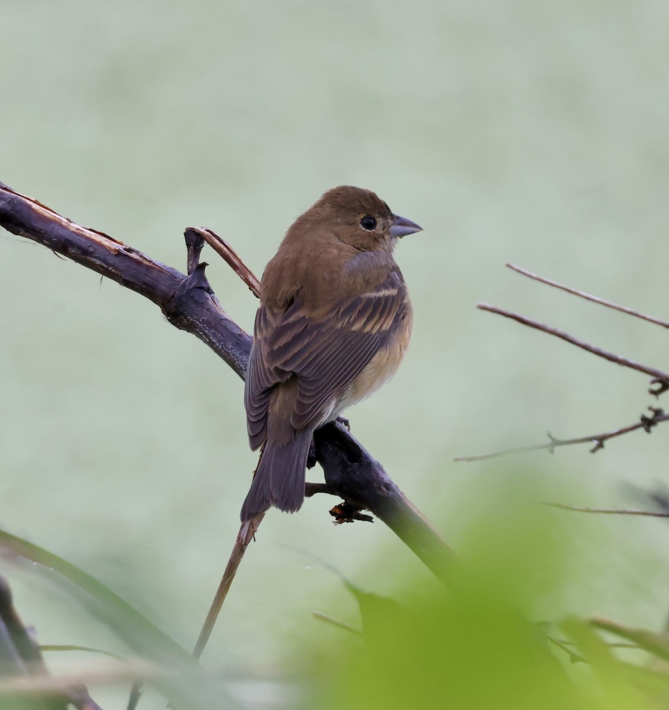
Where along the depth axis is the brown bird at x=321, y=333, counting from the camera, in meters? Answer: 0.430 meters from the camera.
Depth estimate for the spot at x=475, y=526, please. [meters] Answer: 0.172 meters from the camera.
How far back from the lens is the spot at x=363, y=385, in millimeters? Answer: The depth is 448 millimeters.
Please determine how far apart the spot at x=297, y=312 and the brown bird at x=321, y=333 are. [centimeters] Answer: They're about 1.1 centimeters apart.
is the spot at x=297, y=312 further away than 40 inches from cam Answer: No.
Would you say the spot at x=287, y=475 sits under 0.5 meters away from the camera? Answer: Yes.
